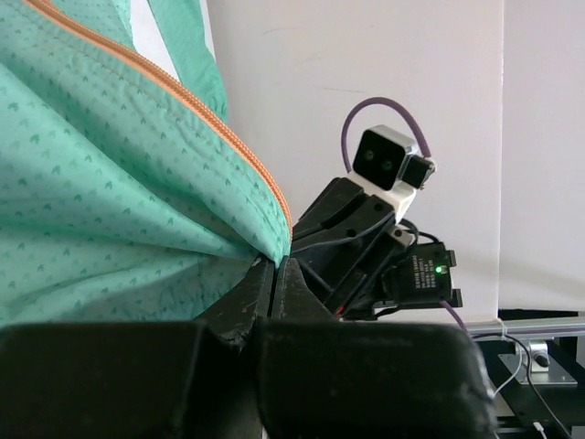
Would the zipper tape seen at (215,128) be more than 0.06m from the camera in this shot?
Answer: yes
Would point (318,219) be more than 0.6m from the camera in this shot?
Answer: no
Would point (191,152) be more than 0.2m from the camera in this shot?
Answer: no
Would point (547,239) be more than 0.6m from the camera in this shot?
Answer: yes
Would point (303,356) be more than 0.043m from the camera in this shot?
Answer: no
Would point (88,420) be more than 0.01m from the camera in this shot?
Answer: yes
